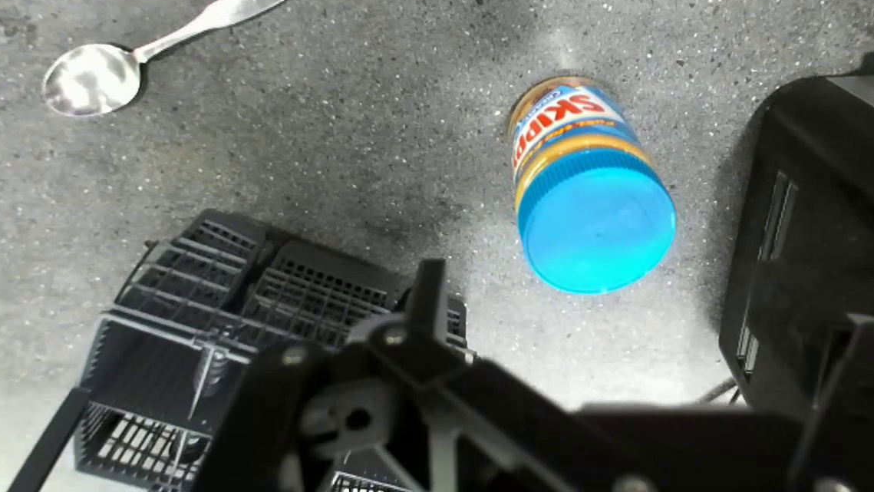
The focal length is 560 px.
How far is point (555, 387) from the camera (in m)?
0.490
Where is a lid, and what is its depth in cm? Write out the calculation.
Pixel: (601, 228)
Edge pixels: (526, 255), (664, 187)
Size in pixels = sqrt((664 - 526)**2 + (255 - 187)**2) = 154 px
Real size ~ 6.8 cm
Distance from the camera = focal length * real size / size in pixels = 560 * 6.8 / 154 = 24.7 cm
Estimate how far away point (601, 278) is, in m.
0.272
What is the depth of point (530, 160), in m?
0.274
